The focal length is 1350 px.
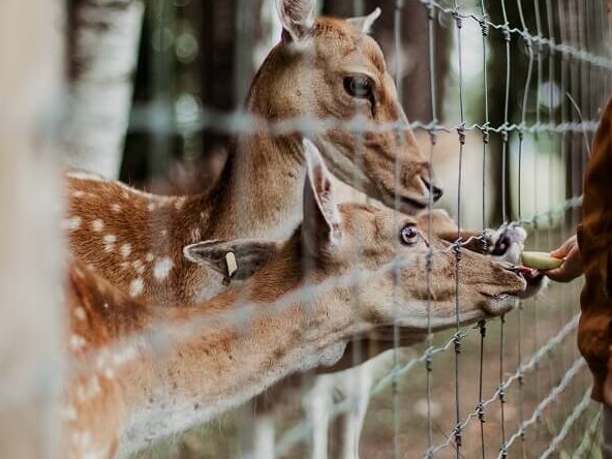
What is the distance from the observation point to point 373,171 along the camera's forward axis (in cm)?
397

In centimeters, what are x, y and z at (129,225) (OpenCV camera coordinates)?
(-51, -1, 395)

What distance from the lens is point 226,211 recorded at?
3.90 meters

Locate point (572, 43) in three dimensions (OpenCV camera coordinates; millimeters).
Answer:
(992, -692, 4985)

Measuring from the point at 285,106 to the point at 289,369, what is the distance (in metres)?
1.04

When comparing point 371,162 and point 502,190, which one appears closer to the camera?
point 502,190

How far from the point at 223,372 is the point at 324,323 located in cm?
29

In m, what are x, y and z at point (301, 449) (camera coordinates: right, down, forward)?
(-0.02, 0.88, 5.42)

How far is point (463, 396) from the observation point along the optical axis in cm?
648

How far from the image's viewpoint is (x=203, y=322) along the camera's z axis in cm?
300

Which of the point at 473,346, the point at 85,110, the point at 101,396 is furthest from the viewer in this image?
the point at 473,346

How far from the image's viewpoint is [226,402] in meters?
3.14

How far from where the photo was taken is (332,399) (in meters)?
4.39

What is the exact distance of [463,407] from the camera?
252 inches

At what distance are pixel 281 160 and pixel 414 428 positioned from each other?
237cm

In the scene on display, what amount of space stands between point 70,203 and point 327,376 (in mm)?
890

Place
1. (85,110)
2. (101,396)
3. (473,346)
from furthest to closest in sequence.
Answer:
(473,346)
(85,110)
(101,396)

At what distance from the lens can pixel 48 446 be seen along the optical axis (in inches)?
44.1

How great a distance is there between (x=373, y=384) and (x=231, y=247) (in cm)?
246

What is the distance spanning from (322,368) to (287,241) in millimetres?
378

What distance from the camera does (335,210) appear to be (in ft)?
10.5

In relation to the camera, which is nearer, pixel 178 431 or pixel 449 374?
pixel 178 431
